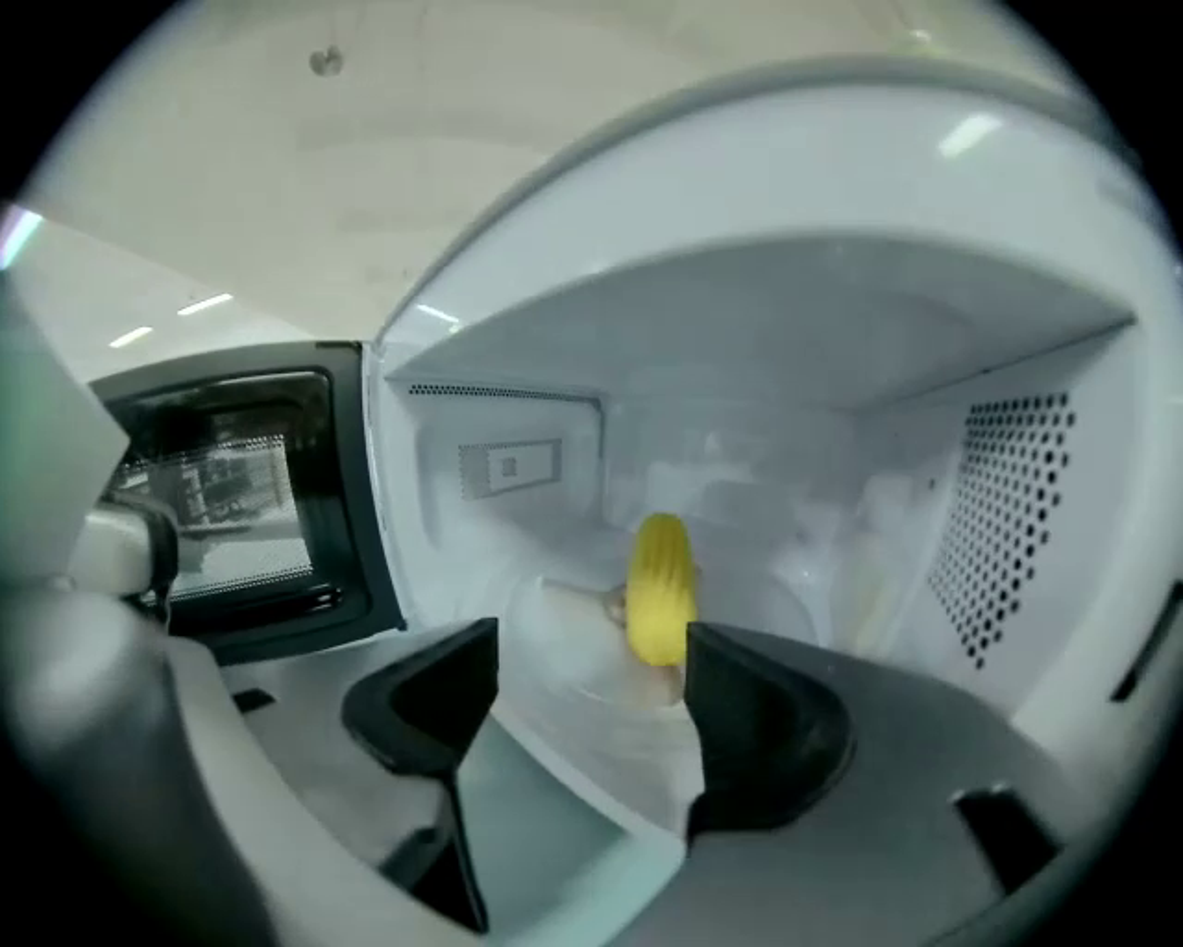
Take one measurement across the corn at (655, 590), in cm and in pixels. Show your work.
Real size: about 4.5 cm
Opposite edges: (625, 590), (695, 590)
Size in pixels = 695 - 625 = 70 px
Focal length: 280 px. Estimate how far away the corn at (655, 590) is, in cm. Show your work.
Depth = focal length * real size / size in pixels = 280 * 4.5 / 70 = 18.0 cm
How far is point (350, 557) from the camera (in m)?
0.175
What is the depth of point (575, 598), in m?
0.213
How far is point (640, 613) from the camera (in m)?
0.162
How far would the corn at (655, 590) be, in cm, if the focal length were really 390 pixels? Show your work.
Depth = focal length * real size / size in pixels = 390 * 4.5 / 70 = 25.1 cm
